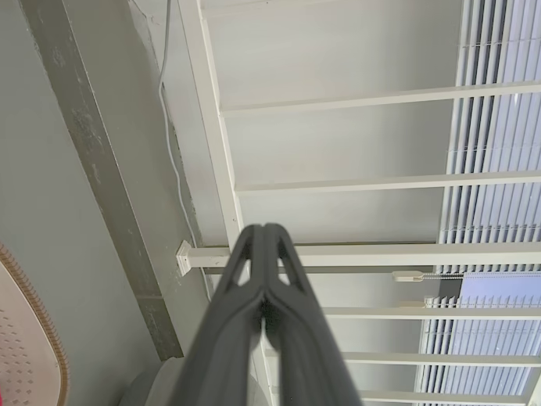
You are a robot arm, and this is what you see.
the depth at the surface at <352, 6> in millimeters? 861mm.
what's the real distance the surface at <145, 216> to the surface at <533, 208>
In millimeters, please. 897mm.
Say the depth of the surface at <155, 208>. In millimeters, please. 893mm.
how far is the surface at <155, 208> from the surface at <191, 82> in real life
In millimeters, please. 348mm.
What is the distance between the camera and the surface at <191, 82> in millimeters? 995mm.
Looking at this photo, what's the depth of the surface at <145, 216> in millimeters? 842mm.
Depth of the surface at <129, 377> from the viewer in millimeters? 855mm.
